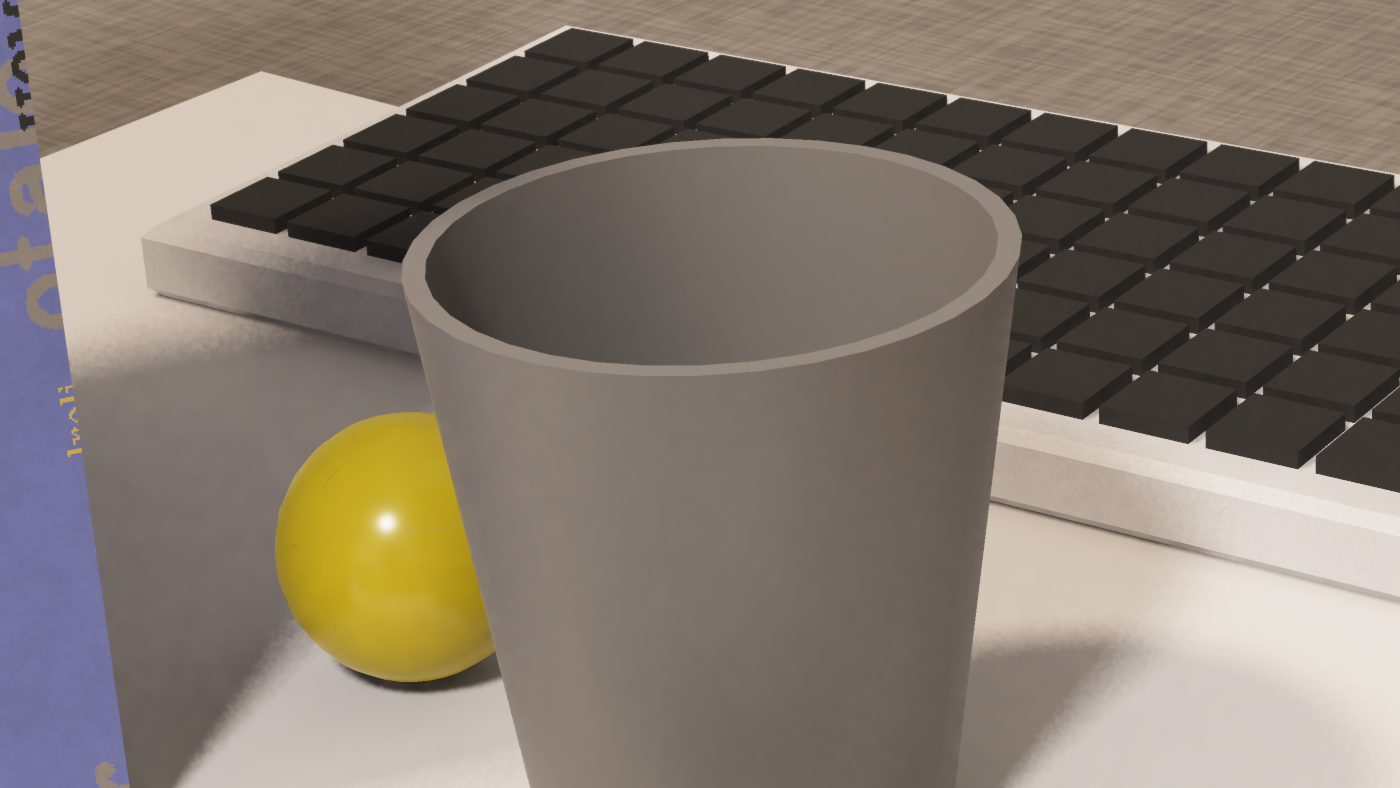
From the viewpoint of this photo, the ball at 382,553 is 53 centimeters away.
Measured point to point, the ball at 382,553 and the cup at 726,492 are 10 centimeters apart.
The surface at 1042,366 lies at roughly 60 centimeters from the camera.
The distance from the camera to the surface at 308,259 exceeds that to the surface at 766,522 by 22 centimeters.
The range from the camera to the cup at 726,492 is 45 centimeters.
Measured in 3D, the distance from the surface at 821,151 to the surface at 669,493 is 7 centimeters.
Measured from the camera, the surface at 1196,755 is 52 centimeters away.
